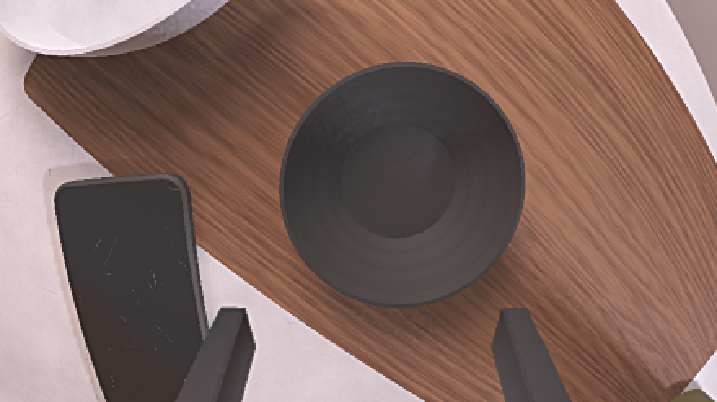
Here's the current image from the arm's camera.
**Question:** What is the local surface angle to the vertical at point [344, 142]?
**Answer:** ~53°

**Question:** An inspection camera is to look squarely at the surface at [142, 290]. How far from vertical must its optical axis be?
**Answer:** ~0°

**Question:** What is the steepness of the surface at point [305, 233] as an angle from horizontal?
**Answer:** ~52°

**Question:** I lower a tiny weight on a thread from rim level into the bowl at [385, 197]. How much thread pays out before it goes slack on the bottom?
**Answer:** ~2 cm

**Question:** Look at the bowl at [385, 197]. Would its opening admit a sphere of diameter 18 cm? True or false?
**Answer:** false

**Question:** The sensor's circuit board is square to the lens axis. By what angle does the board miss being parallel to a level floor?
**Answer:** ~12°

